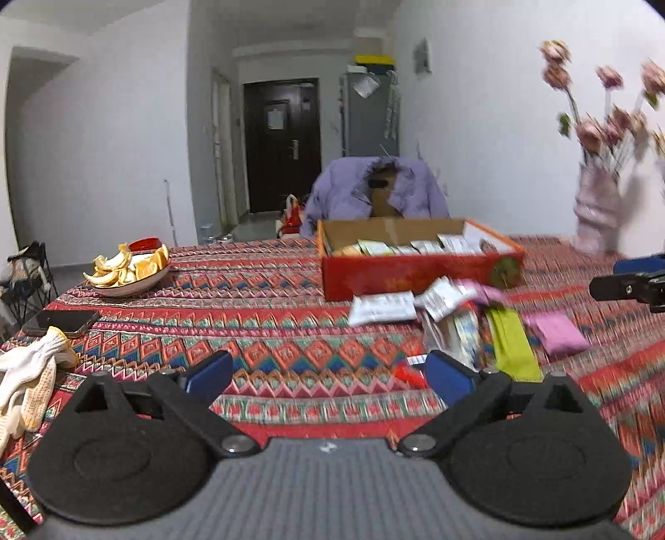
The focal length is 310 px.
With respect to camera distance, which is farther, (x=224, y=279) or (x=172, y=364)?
(x=224, y=279)

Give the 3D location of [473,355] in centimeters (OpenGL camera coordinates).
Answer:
(14.2, -7.8, -27.9)

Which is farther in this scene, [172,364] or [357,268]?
[357,268]

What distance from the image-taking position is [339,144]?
14.572ft

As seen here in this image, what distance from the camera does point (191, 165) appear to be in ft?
8.204

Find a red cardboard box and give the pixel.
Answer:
[416, 278]

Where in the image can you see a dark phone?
(62, 322)

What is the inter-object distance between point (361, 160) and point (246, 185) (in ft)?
12.152

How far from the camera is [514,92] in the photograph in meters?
0.983

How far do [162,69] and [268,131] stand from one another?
2377 millimetres

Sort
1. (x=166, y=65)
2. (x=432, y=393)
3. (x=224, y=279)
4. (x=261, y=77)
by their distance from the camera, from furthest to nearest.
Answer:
(x=261, y=77)
(x=166, y=65)
(x=224, y=279)
(x=432, y=393)

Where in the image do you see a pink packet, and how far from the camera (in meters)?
[555,332], 0.301 meters

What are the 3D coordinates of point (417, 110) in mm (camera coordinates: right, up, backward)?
(713, 1369, -2228)

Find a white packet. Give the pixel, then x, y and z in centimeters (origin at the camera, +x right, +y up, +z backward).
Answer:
[382, 308], at (6.8, -4.0, -39.6)

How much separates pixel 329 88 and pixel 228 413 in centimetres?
481.7

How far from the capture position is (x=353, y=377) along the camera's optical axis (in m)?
0.294

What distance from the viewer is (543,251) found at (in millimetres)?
634

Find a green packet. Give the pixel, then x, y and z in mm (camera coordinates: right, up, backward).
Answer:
(513, 349), at (194, -77, -282)

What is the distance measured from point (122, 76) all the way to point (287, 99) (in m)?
2.641

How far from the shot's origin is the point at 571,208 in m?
0.805

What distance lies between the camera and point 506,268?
43.0 centimetres

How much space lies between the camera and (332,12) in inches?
104.08
